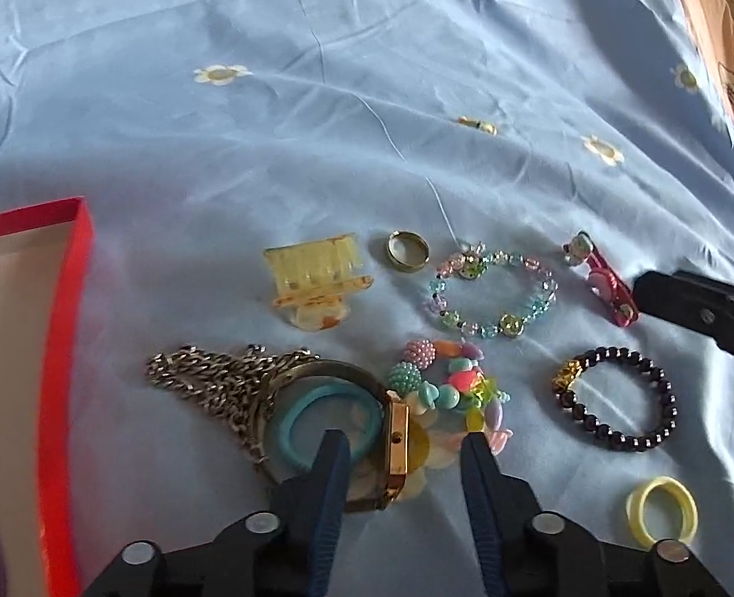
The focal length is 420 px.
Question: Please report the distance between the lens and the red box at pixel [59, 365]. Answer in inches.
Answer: 5.5 inches.

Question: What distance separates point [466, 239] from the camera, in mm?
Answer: 220 millimeters.

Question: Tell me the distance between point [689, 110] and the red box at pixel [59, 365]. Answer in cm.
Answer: 67.4 centimeters.

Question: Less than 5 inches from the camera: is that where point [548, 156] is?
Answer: No.

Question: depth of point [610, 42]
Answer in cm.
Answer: 42.9 centimeters.

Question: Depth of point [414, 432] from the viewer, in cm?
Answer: 15.8 centimeters.

